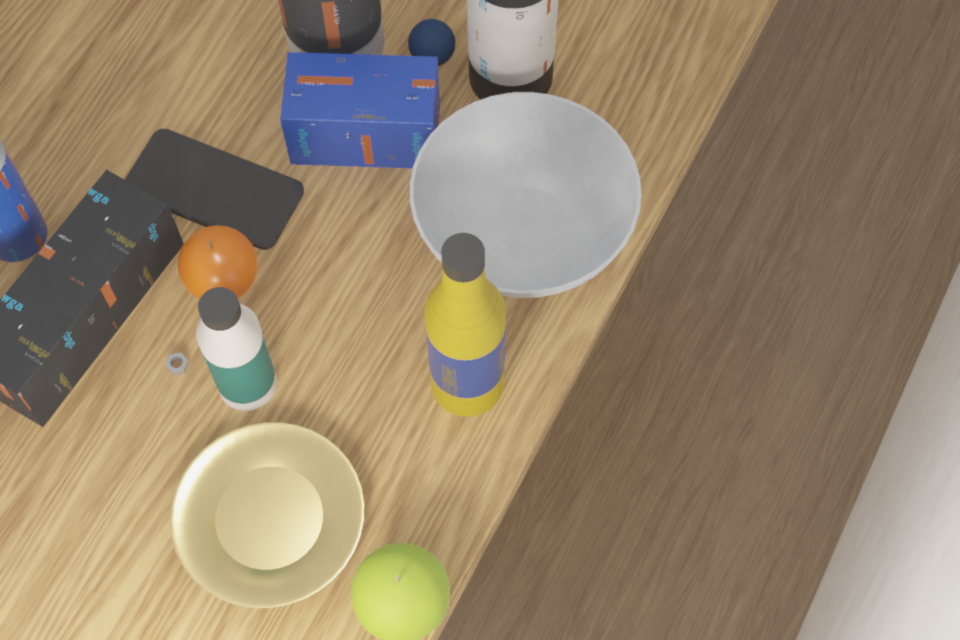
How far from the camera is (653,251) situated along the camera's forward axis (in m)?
2.04

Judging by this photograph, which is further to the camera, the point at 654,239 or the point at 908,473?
the point at 654,239

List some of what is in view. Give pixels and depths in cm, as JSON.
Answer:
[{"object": "ball", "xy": [432, 40], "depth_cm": 133.6}]

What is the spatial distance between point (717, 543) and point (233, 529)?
33.37 inches

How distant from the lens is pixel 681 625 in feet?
5.99

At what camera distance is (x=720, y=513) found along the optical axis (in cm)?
188.6

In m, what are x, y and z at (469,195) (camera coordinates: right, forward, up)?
(-0.009, 1.304, 0.107)

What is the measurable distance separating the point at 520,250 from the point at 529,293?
0.314 ft

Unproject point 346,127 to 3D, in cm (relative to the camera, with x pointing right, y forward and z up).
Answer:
(-11.2, 126.9, 16.1)

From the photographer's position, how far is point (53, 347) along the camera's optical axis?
1.18 meters

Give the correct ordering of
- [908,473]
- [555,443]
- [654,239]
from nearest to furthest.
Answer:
[908,473] → [555,443] → [654,239]

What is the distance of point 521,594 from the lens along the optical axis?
1.84 metres

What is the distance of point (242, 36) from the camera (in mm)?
1387

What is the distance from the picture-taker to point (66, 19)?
1.40 meters

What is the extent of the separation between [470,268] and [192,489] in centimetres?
32.1

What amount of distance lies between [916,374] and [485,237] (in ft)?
2.63

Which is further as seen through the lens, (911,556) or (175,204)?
(175,204)

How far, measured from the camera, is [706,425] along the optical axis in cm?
193.5
